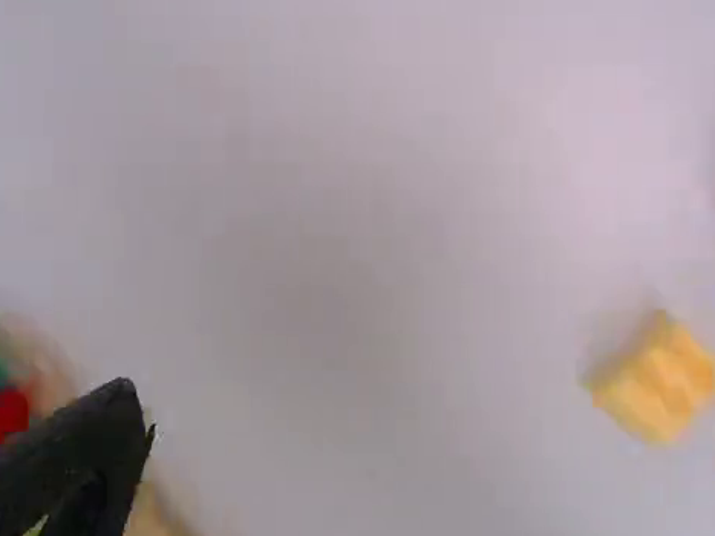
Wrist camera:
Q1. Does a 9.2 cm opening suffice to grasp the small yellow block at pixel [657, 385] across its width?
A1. Yes.

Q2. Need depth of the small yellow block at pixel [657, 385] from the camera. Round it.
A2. It's about 26 cm away.

